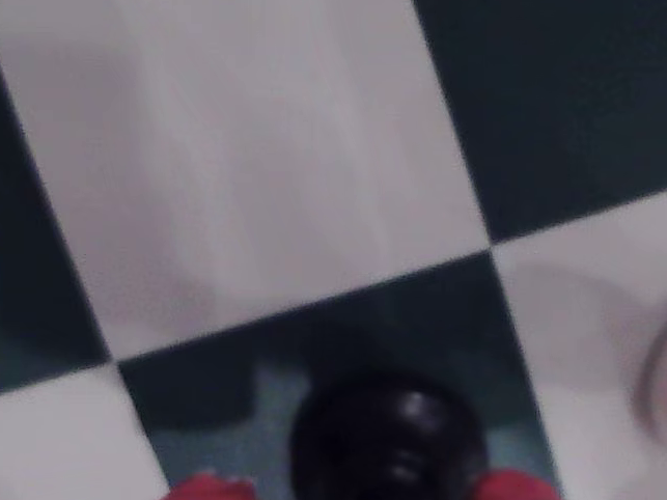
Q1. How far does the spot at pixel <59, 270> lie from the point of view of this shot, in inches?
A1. Roughly 4.6 inches.

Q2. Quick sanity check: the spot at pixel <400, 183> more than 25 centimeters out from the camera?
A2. No.

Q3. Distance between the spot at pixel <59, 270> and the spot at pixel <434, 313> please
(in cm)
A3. Roughly 3.5 centimeters.

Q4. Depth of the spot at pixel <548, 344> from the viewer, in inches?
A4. Roughly 4.6 inches.

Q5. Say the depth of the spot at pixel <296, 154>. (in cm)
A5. Roughly 11.3 centimeters.

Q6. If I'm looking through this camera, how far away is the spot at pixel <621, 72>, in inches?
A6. Roughly 4.3 inches.

